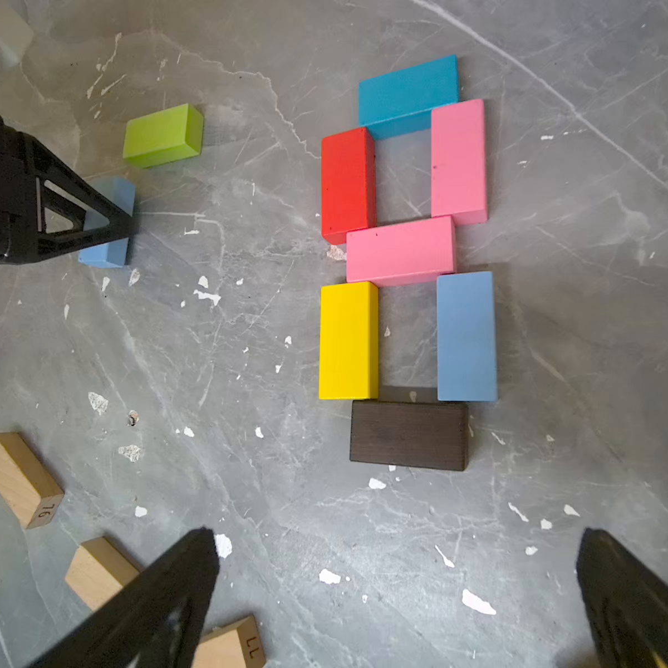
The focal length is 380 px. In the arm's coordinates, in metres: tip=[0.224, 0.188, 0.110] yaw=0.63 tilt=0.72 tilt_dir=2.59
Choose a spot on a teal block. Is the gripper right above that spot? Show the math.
Teal block: at (408, 92)
Spot straight below the gripper: (454, 483)
Gap right in the picture ≈ -0.019 m
Gap up in the picture ≈ 0.201 m
Picture right, in the arm's axes = (cos(yaw), sin(yaw)) = (cos(0.63), sin(0.63)) = (0.808, 0.589)
Picture up, in the arm's axes = (-sin(yaw), cos(yaw)) = (-0.589, 0.808)
Move = gap right × picture right + gap up × picture up = -0.019 × (0.808, 0.589) + 0.201 × (-0.589, 0.808) = (-0.134, 0.151) m
Target = tip + move = (0.224, 0.188) + (-0.134, 0.151) = (0.090, 0.339) m
Length of the move = √((-0.134)² + 0.151²) = 0.202 m
Lined up (within 0.02 m)? 0.202 ≥ 0.02, so no
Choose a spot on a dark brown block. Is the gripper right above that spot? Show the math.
Dark brown block: at (408, 435)
Spot straight below the gripper: (454, 483)
Gap right in the picture ≈ -0.020 m
Gap up in the picture ≈ 0.022 m
Picture right, in the arm's axes = (cos(yaw), sin(yaw)) = (cos(0.63), sin(0.63)) = (0.808, 0.589)
Picture up, in the arm's axes = (-sin(yaw), cos(yaw)) = (-0.589, 0.808)
Move = gap right × picture right + gap up × picture up = -0.020 × (0.808, 0.589) + 0.022 × (-0.589, 0.808) = (-0.029, 0.006) m
Target = tip + move = (0.224, 0.188) + (-0.029, 0.006) = (0.195, 0.194) m
Length of the move = √((-0.029)² + 0.006²) = 0.030 m
Lined up (within 0.02 m)? 0.030 ≥ 0.02, so no
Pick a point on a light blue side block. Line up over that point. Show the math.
Light blue side block: at (467, 337)
Spot straight below the gripper: (454, 483)
Gap right in the picture ≈ 0.010 m
Gap up in the picture ≈ 0.067 m
Picture right, in the arm's axes = (cos(yaw), sin(yaw)) = (cos(0.63), sin(0.63)) = (0.808, 0.589)
Picture up, in the arm's axes = (-sin(yaw), cos(yaw)) = (-0.589, 0.808)
Move = gap right × picture right + gap up × picture up = 0.010 × (0.808, 0.589) + 0.067 × (-0.589, 0.808) = (-0.031, 0.060) m
Target = tip + move = (0.224, 0.188) + (-0.031, 0.060) = (0.193, 0.248) m
Length of the move = √((-0.031)² + 0.060²) = 0.068 m
Lined up to begin with (within 0.02 m)? 0.068 ≥ 0.02, so no
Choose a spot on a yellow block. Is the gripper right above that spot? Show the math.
Yellow block: at (348, 341)
Spot straight below the gripper: (454, 483)
Gap right in the picture ≈ -0.053 m
Gap up in the picture ≈ 0.067 m
Picture right, in the arm's axes = (cos(yaw), sin(yaw)) = (cos(0.63), sin(0.63)) = (0.808, 0.589)
Picture up, in the arm's axes = (-sin(yaw), cos(yaw)) = (-0.589, 0.808)
Move = gap right × picture right + gap up × picture up = -0.053 × (0.808, 0.589) + 0.067 × (-0.589, 0.808) = (-0.082, 0.023) m
Target = tip + move = (0.224, 0.188) + (-0.082, 0.023) = (0.142, 0.211) m
Length of the move = √((-0.082)² + 0.023²) = 0.085 m
Lined up (within 0.02 m)? 0.085 ≥ 0.02, so no
